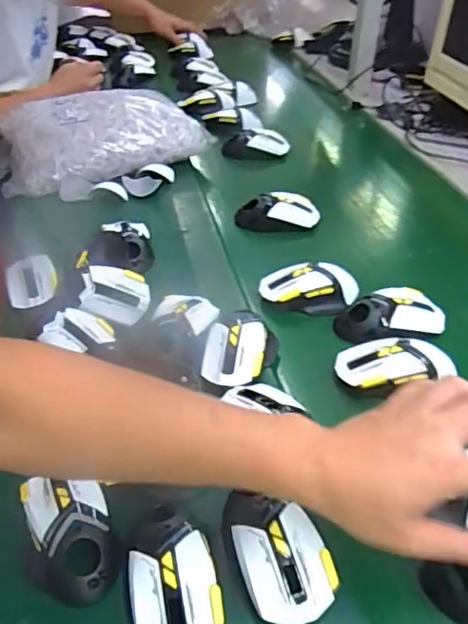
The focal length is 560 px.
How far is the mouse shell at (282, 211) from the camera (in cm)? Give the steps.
Edge pixels: (234, 214), (320, 213)
Physical size ≈ 12.5 cm
Apparent size = √((320 − 234)² + (214 − 213)²) = 86 px
Distance = focal length × physical size ÷ apparent size = 560 × 12.5 ÷ 86 = 81.4 cm
